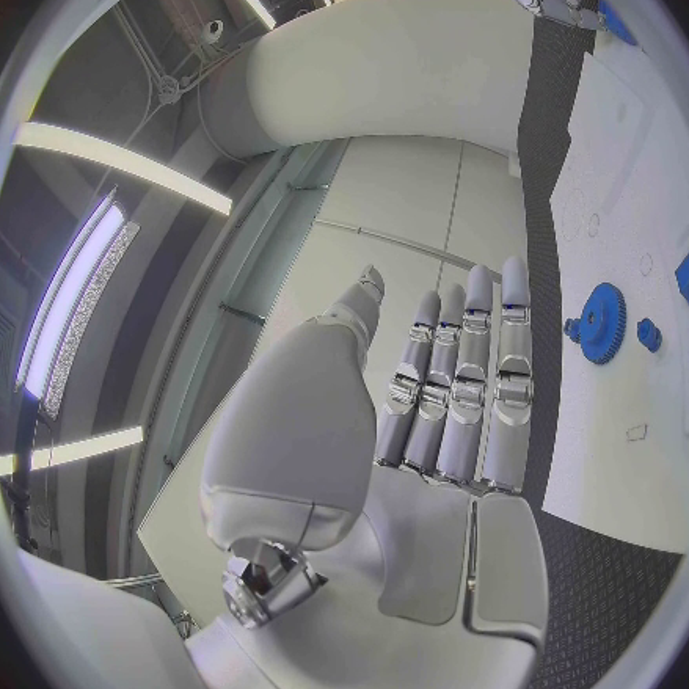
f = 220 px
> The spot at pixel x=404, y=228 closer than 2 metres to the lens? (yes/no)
yes
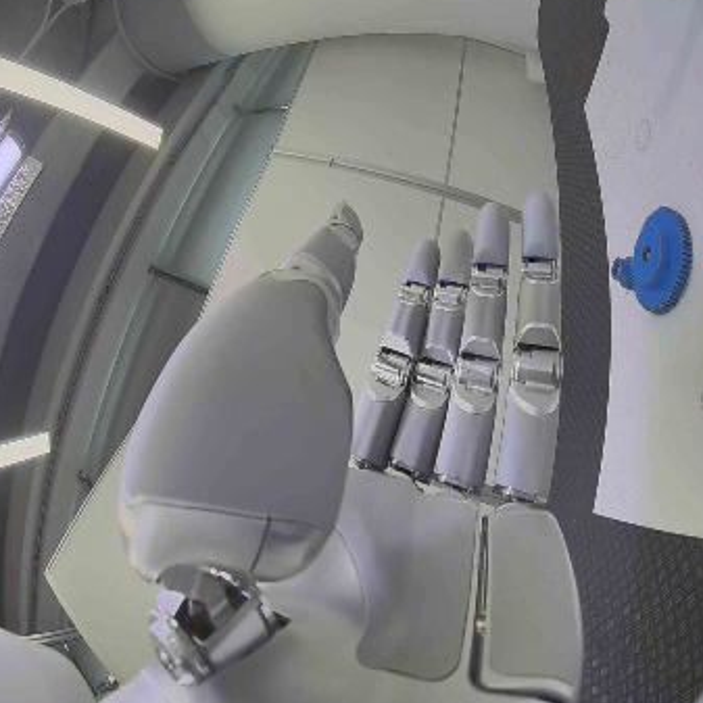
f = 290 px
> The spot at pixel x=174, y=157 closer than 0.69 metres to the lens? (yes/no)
no
